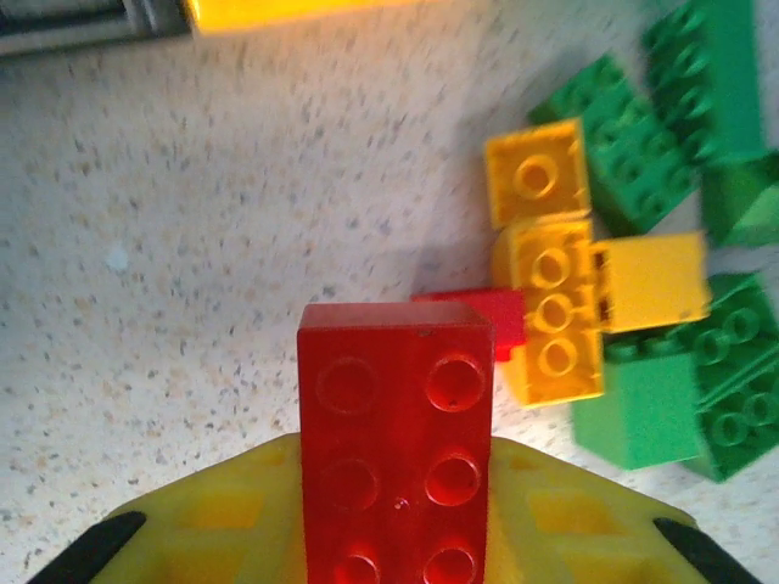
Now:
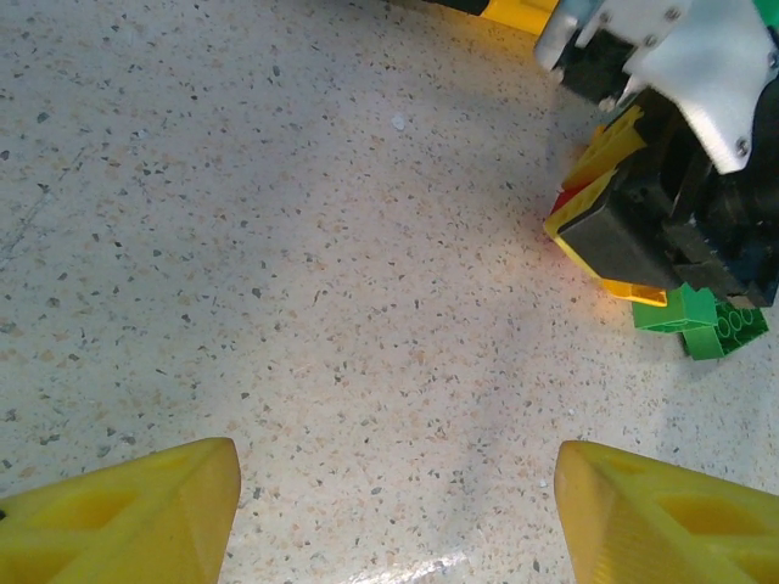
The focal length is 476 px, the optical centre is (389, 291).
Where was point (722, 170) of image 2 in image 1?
moved
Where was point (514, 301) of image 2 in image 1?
hidden
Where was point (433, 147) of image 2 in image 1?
[184, 278]
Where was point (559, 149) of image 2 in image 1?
[431, 184]
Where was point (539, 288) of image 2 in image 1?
hidden
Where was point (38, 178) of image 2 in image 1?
out of view
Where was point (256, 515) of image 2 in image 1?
out of view
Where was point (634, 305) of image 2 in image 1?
[573, 412]
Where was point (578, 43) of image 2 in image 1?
moved
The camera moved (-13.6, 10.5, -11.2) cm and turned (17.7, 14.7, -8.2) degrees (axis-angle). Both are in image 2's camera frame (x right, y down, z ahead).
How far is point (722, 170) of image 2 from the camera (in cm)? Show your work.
In image 1: it moved, so can't triangulate
Estimated depth ≈ 15.6 cm
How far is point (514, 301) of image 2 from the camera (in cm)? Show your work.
In image 1: hidden, so can't triangulate
Estimated depth ≈ 24.8 cm
